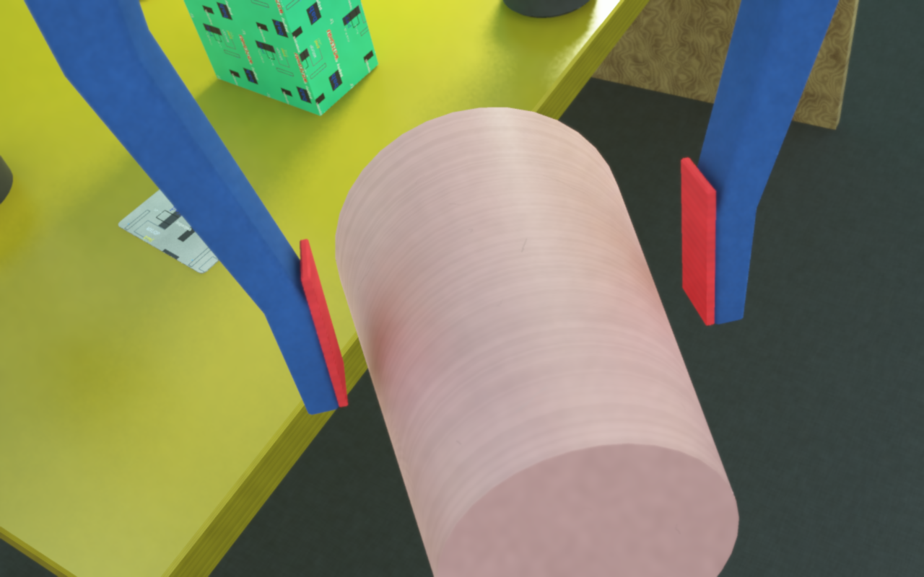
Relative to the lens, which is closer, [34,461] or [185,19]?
[34,461]

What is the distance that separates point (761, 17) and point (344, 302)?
1.288ft

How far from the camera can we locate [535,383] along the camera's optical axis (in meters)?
0.152

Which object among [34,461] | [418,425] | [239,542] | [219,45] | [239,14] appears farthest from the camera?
[239,542]

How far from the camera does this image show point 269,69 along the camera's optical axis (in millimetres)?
645

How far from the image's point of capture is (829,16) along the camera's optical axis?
154mm

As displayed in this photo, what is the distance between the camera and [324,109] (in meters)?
0.648

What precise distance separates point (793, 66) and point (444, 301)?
72mm

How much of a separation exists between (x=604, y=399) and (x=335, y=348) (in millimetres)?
59

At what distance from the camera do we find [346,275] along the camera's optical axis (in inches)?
8.50

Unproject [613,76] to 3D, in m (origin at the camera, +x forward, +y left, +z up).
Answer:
(1.689, -0.268, 0.376)

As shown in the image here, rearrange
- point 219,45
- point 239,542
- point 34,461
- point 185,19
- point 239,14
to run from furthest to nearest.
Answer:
point 239,542 > point 185,19 > point 219,45 > point 239,14 > point 34,461

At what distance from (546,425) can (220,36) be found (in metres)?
0.573

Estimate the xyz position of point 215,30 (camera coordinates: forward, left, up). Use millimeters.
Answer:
(653, 169, 177)

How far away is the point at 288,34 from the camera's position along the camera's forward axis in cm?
60.1

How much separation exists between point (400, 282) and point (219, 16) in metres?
0.508

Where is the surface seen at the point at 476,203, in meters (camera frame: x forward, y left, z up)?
(0.189, -0.003, 0.017)

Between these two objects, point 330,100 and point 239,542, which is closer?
point 330,100

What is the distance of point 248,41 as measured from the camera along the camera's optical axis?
2.088 feet

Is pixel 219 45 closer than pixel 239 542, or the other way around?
pixel 219 45

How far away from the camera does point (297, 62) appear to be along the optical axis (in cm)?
61.8

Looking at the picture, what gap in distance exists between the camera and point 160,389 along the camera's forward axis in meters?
0.510

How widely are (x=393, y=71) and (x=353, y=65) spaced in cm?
3.0
